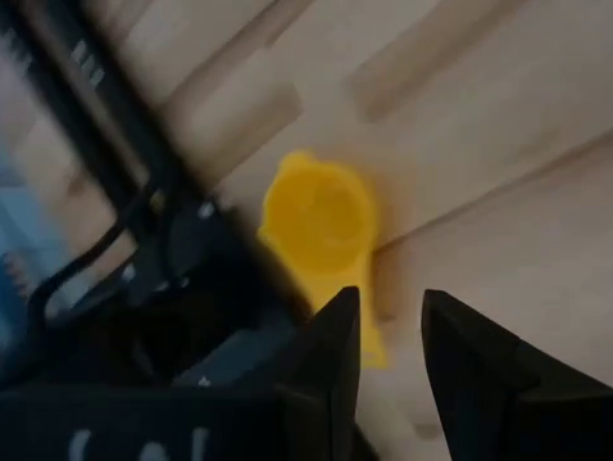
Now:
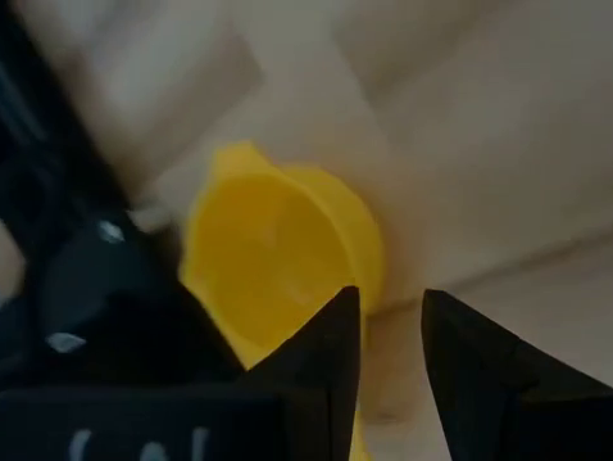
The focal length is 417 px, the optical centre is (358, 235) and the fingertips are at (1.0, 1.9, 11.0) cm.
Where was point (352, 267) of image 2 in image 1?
[365, 222]
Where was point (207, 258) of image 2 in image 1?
[275, 221]
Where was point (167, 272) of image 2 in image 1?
[240, 236]
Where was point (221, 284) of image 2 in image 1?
[285, 235]
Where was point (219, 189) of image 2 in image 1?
[284, 180]
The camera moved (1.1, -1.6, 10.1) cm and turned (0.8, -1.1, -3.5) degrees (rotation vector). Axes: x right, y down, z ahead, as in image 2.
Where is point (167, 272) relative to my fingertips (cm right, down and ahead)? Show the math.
Same point in image 1: (240, 236)
Lens distortion: small
Without the rotation = (240, 236) rotated by (-0.8, 1.1, 3.5) degrees = (249, 235)
Shift in x = 249 − 167 = 82 px
Pixels from centre = 249 − 358 = -109 px
Depth = (focal length × move right − pixels from centre × move ahead) / shift = (417 × 1.1 − (-109) × 10.1) / 82 = (458.7 − (-1100.9)) / 82 = 1559.6 / 82 = 19.0 cm
Right of the camera = (x − centre x) × depth / focal length = (167 − 358) × 19.0 / 417 = -8.7 cm
Down from the camera = (y − centre y) × depth / focal length = (272 − 235) × 19.0 / 417 = 1.7 cm
From the fingertips = (right, down, depth) − fingertips = (-8.7, 1.7, 19.0) − (1.0, 1.9, 11.0) = (-9.7, -0.2, 8.0) cm
Between the fingers? no
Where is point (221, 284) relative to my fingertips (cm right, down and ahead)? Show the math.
Same point in image 1: (285, 235)
Lens distortion: small
Without the rotation = (285, 235) rotated by (-0.8, 1.1, 3.5) degrees = (293, 237)
Shift in x = 293 − 221 = 72 px
Pixels from centre = 293 − 358 = -65 px
Depth = (focal length × move right − pixels from centre × move ahead) / shift = (417 × 1.1 − (-65) × 10.1) / 72 = (458.7 − (-656.5)) / 72 = 1115.2 / 72 = 15.5 cm
Right of the camera = (x − centre x) × depth / focal length = (221 − 358) × 15.5 / 417 = -5.1 cm
Down from the camera = (y − centre y) × depth / focal length = (284 − 235) × 15.5 / 417 = 1.8 cm
From the fingertips = (right, down, depth) − fingertips = (-5.1, 1.8, 15.5) − (1.0, 1.9, 11.0) = (-6.1, -0.1, 4.5) cm
Between the fingers? no
